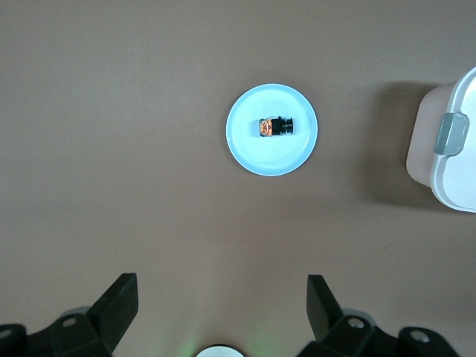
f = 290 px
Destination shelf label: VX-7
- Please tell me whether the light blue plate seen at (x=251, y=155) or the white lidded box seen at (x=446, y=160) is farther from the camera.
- the light blue plate
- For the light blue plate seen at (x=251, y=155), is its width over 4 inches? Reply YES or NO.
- YES
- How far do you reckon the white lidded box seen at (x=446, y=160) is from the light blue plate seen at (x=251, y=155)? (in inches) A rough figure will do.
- ~14 inches
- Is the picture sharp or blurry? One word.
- Sharp
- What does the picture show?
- A small black and orange object sits on a light blue plate on a plain greyish surface, with a white lidded container to the right and black gripper parts at the bottom.
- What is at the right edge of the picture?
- A white lidded container
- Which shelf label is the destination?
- VX-7
